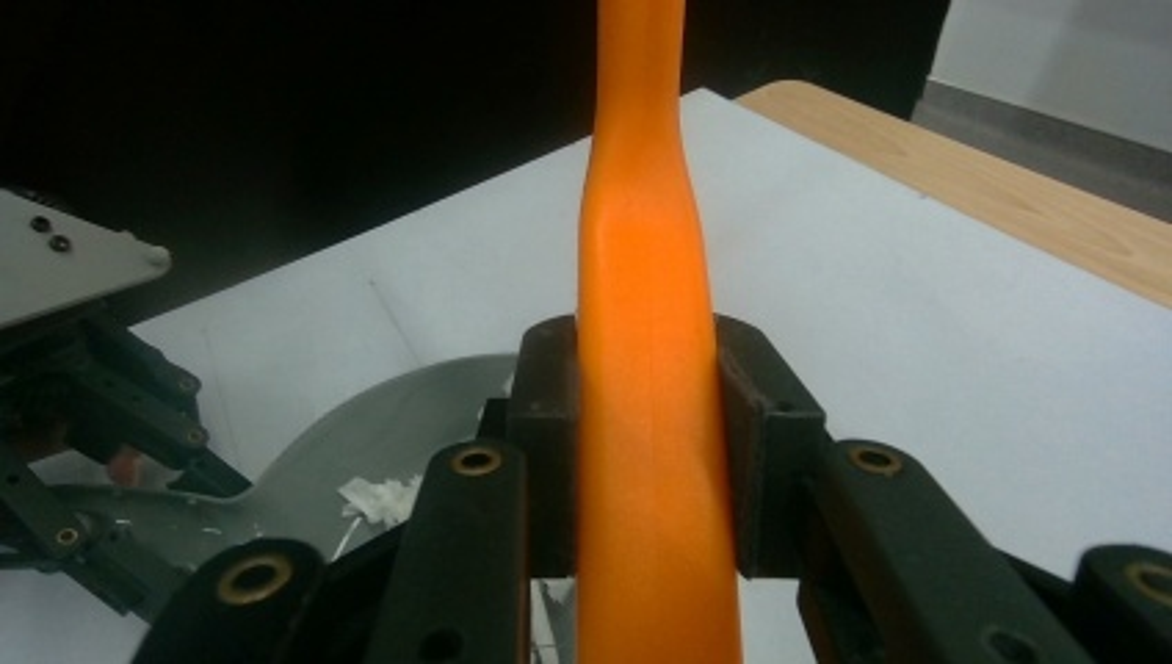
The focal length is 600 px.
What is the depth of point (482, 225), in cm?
38.2
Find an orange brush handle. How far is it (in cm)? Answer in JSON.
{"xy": [656, 568], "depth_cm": 7.7}
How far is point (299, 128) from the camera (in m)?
0.37
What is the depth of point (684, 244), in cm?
10.1
